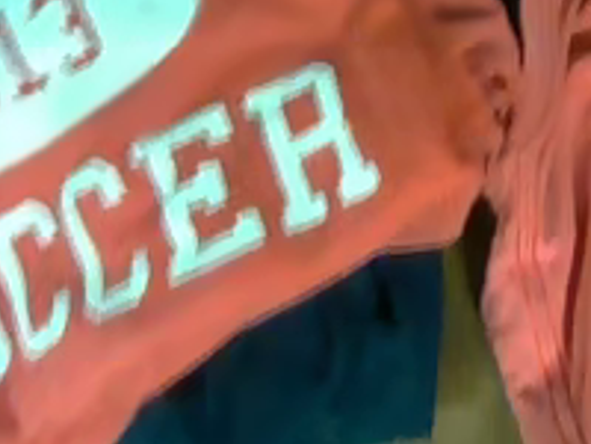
**Question:** Could you work out the distance between the surface at (33, 392) and the surface at (468, 42)? No need to be exact.
**Answer:** 19 centimetres

**Question:** Point to the dark navy shirt, then give the depth in cm. It may not be in the frame, in which case answer "missing".
**Answer:** (326, 365), 35 centimetres

**Question:** Point to a folded orange-red shirt, then give the depth in cm. It may not be in the frame, in which case answer "missing".
**Answer:** (93, 176), 34 centimetres

**Question:** how far apart the surface at (261, 96) and the surface at (237, 324)
No need to be exact.
**Answer:** 8 centimetres

